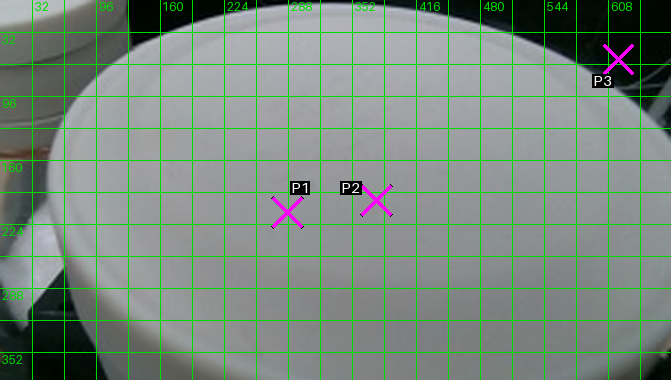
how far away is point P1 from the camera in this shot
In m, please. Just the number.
0.06

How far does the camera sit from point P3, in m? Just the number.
2.45

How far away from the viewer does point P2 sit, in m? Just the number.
0.06

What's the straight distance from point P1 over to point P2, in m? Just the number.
0.01

